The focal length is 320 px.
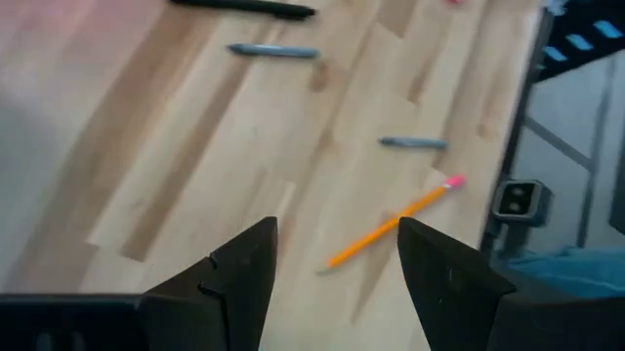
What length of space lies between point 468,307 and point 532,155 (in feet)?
6.24

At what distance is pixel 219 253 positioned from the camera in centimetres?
7.7

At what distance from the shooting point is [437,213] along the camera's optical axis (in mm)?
352

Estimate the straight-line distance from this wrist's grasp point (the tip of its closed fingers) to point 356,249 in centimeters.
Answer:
20.8

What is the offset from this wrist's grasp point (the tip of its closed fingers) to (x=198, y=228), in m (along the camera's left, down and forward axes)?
(0.108, 0.024, 0.157)

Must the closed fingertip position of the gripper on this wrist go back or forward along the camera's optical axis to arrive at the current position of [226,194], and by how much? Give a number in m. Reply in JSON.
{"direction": "forward", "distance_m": 0.168}

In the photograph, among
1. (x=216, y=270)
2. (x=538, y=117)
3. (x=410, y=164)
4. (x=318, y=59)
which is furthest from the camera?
(x=538, y=117)

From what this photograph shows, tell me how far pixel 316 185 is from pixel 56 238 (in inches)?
8.33

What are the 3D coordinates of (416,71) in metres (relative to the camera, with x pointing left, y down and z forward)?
(-0.118, -0.124, 0.364)

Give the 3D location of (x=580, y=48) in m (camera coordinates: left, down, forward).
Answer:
(-0.500, -0.245, 0.588)

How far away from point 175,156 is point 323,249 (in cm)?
15.7

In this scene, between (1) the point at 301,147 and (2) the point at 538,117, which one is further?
(2) the point at 538,117

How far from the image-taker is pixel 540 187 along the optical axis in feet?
1.09

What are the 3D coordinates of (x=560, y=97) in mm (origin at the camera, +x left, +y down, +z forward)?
(-1370, -449, 1746)

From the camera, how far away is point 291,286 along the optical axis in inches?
11.35

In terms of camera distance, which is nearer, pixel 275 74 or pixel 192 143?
pixel 192 143

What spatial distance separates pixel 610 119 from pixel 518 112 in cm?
212.3

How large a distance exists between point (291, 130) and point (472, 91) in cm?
24.3

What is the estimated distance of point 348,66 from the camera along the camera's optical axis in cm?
33.4

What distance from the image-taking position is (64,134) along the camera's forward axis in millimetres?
241

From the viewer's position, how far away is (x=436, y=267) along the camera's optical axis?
8.2 centimetres

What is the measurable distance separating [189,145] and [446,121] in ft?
0.93

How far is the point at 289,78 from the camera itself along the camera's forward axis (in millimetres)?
309

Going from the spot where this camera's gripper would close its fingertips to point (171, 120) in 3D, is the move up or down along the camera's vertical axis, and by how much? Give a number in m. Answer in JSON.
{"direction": "up", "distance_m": 0.069}

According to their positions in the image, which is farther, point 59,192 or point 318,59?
point 318,59

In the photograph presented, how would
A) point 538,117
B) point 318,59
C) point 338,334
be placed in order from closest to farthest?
point 338,334 < point 318,59 < point 538,117

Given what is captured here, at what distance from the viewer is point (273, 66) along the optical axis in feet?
1.00
